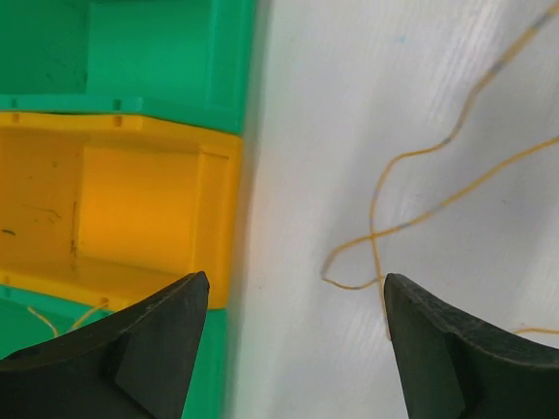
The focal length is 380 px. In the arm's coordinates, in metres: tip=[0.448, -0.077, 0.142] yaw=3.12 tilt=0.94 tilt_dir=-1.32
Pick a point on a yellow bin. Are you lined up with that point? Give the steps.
Yellow bin: at (122, 209)
Spot straight below the gripper: (363, 261)
Error right in the image ≈ -0.204 m
Error up in the image ≈ 0.042 m
Image right, in the arm's axes = (cos(yaw), sin(yaw)) = (cos(3.12), sin(3.12)) = (-1.000, 0.022)
Image up, in the arm's axes = (-sin(yaw), cos(yaw)) = (-0.022, -1.000)
Move = error right * image right + error up * image up = -0.204 * (-1.000, 0.022) + 0.042 * (-0.022, -1.000) = (0.203, -0.046) m
Goal = tip + move = (0.448, -0.077) + (0.203, -0.046) = (0.651, -0.123) m
Distance to move = sqrt(0.203^2 + (-0.046)^2) = 0.208 m
Lined up (within 0.02 m)? 0.208 >= 0.02, so no
